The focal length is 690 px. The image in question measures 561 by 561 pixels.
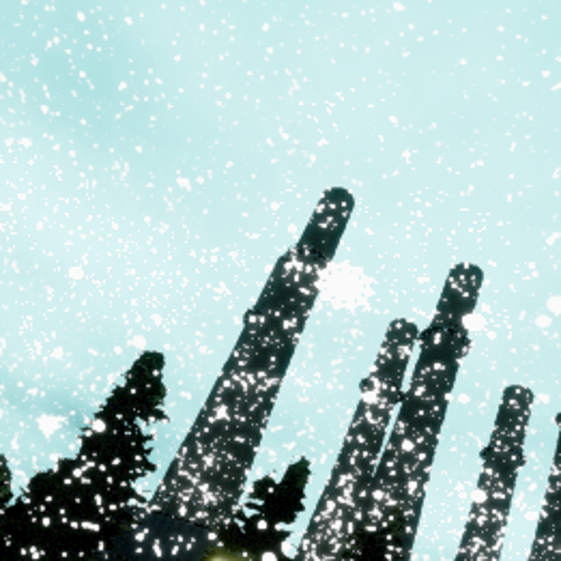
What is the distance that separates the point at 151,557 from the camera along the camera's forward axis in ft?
111

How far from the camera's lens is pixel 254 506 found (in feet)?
97.2

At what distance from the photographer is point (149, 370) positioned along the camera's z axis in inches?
1371

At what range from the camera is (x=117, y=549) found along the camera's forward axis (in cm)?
3481

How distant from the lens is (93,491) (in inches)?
1232
